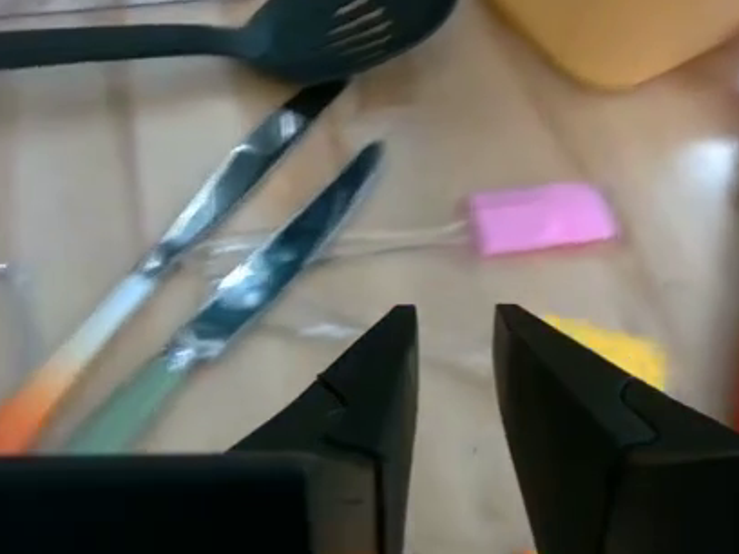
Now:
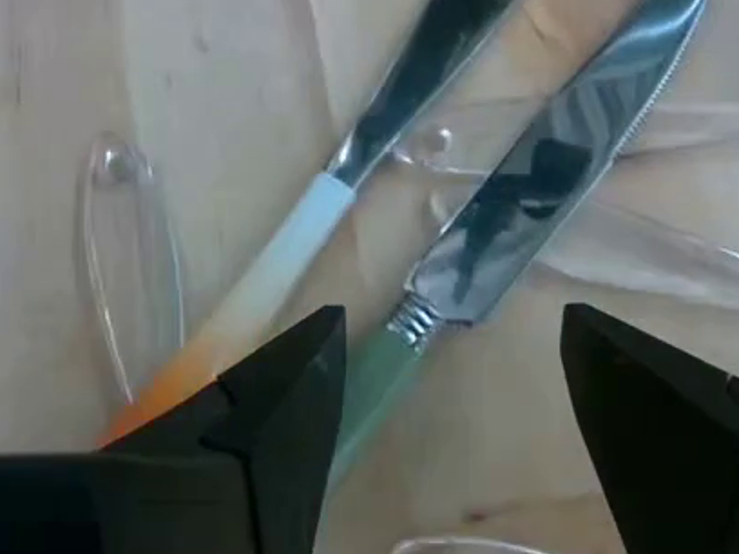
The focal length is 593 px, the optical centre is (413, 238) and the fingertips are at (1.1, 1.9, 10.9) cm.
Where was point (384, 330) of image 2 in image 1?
[159, 361]
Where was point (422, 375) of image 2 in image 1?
[176, 394]
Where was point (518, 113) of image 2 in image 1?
[261, 237]
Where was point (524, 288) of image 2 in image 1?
[251, 336]
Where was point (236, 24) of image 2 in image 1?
[90, 191]
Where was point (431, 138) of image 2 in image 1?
[205, 253]
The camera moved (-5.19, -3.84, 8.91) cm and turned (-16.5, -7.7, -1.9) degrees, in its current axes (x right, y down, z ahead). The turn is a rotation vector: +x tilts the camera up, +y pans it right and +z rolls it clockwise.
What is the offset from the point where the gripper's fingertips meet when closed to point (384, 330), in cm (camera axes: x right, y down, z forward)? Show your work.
Same point in image 1: (159, 361)
Lens distortion: small
Without the rotation = (159, 361) rotated by (16.5, 7.7, 1.9) degrees = (251, 180)
Shift in y = 180 − 330 = -150 px
Pixels from centre = 180 − 238 = -58 px
Depth = (focal length × move down − pixels from centre × move ahead) / shift = (593 × (-3.84) − (-58) × 8.91) / (-150) = (-2277.12 − (-516.78)) / (-150) = -1760.34 / (-150) = 11.7 cm
Right of the camera = (x − centre x) × depth / focal length = (384 − 413) × 11.7 / 593 = -0.6 cm
Down from the camera = (y − centre y) × depth / focal length = (330 − 238) × 11.7 / 593 = 1.8 cm
Offset = (right, down, depth) − fingertips = (-0.6, 1.8, 11.7) − (1.1, 1.9, 10.9) = (-1.7, -0.1, 0.8) cm
Is that point where the fingertips would close? maybe
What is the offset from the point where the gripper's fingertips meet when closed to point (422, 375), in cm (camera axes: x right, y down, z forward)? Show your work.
Same point in image 1: (176, 394)
Lens distortion: small
Without the rotation = (176, 394) rotated by (16.5, 7.7, 1.9) degrees = (268, 211)
Shift in y = 211 − 375 = -164 px
Pixels from centre = 211 − 238 = -27 px
Depth = (focal length × move down − pixels from centre × move ahead) / shift = (593 × (-3.84) − (-27) × 8.91) / (-164) = (-2277.12 − (-240.57)) / (-164) = -2036.55 / (-164) = 12.4 cm
Right of the camera = (x − centre x) × depth / focal length = (422 − 413) × 12.4 / 593 = 0.2 cm
Down from the camera = (y − centre y) × depth / focal length = (375 − 238) × 12.4 / 593 = 2.9 cm
Offset = (right, down, depth) − fingertips = (0.2, 2.9, 12.4) − (1.1, 1.9, 10.9) = (-0.9, 1.0, 1.5) cm
Is that point where the fingertips would close? maybe
